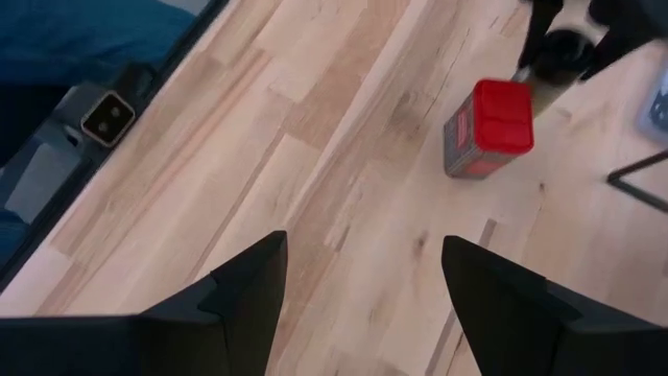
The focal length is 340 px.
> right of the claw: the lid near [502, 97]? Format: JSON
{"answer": true}
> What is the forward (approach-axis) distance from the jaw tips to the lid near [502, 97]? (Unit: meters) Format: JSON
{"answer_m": 0.193}
